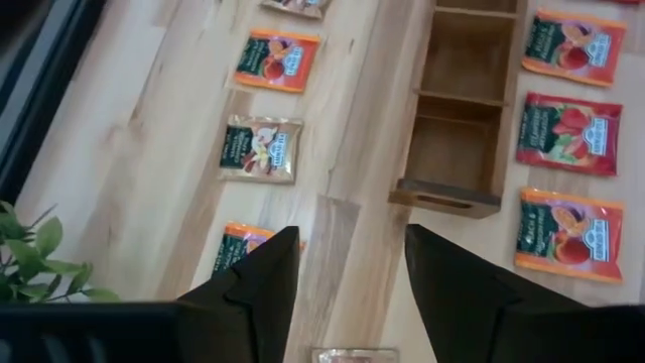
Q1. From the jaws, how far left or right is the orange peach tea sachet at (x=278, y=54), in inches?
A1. Left 2.3 in

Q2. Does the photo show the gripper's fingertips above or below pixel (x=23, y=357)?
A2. Above

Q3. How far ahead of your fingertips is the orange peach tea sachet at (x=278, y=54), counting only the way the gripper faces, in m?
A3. 0.264 m

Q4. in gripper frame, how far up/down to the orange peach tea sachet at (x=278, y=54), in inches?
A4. Up 2.6 in

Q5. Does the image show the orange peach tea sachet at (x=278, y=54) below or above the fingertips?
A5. Above

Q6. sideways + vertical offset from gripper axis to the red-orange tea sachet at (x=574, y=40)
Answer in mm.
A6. Right 216 mm and up 78 mm

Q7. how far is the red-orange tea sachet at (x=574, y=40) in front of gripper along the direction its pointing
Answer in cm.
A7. 22.3 cm

